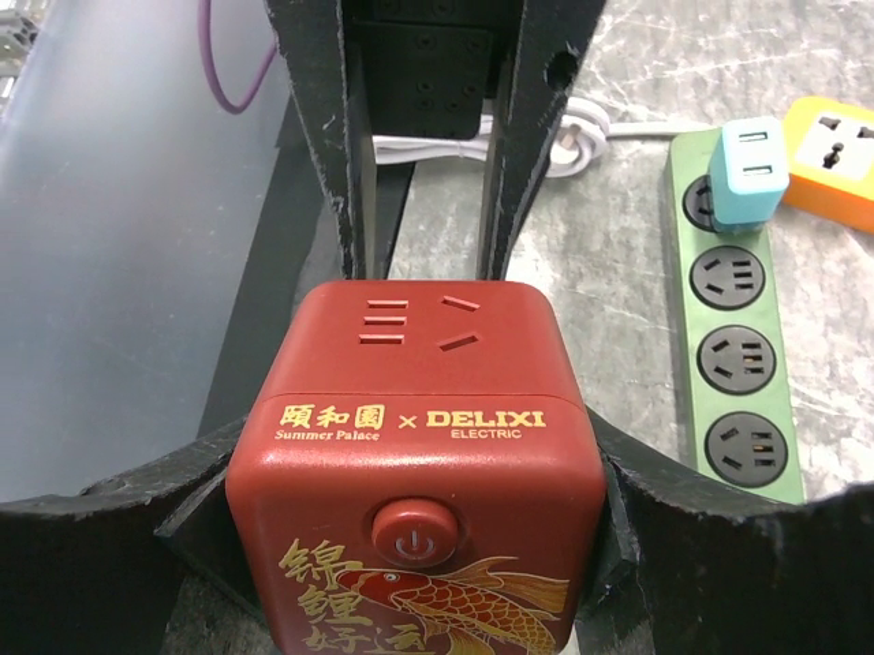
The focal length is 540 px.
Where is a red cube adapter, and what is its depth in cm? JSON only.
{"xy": [417, 474], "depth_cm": 7.4}
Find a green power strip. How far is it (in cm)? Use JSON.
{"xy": [732, 360], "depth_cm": 27.4}
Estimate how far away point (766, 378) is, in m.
0.267
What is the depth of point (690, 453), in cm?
28.7
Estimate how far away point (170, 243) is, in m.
0.454
